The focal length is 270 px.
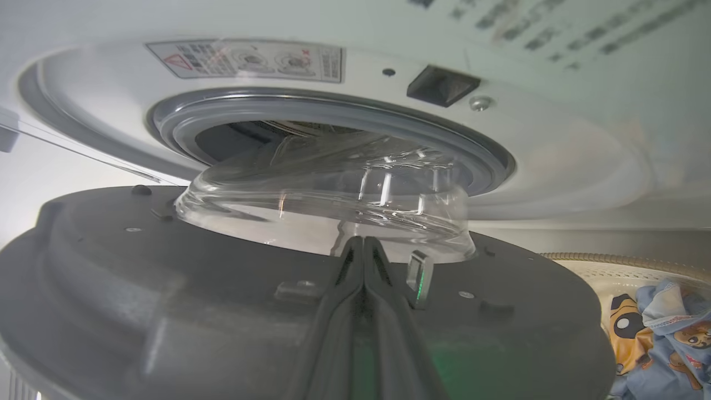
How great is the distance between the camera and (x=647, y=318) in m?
0.337

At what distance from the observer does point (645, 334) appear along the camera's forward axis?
1.091ft

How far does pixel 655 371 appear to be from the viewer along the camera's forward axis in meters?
0.308

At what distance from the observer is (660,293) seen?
327 mm

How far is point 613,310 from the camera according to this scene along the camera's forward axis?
1.254 ft

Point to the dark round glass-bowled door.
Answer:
(167, 289)

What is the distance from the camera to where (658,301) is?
1.092 ft
